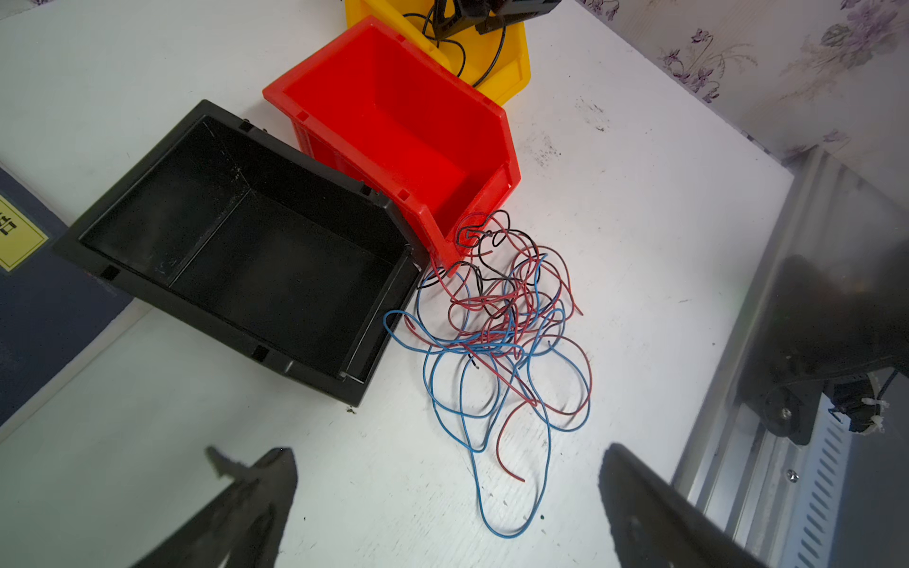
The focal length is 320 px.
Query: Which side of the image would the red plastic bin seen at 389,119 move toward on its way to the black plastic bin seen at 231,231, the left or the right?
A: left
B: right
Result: A
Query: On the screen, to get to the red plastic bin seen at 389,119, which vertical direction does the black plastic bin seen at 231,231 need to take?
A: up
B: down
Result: A
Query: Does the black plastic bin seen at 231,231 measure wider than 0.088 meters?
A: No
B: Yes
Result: B
